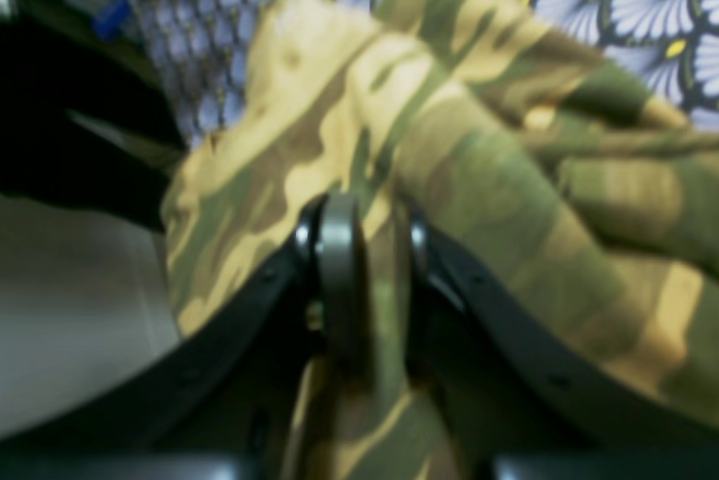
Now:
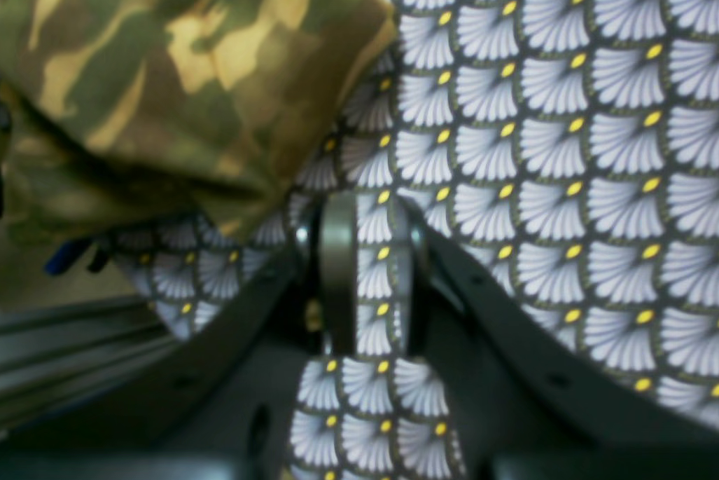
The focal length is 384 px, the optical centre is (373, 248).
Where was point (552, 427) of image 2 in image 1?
on the gripper
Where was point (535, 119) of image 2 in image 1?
out of view
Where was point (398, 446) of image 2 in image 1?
out of view
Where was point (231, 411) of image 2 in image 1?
on the gripper
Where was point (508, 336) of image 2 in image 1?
on the gripper
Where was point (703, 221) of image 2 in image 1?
out of view
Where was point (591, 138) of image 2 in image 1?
out of view
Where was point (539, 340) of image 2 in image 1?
on the gripper
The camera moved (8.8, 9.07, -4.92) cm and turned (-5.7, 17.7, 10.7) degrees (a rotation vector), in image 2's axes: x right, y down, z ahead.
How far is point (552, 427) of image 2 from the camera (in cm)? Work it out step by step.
Same point in image 1: it moves with the camera, so can't triangulate
Depth by eye: about 5.3 cm
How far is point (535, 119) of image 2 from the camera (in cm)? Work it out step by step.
Same point in image 1: out of view, so can't triangulate
Depth by eye: about 16.3 cm
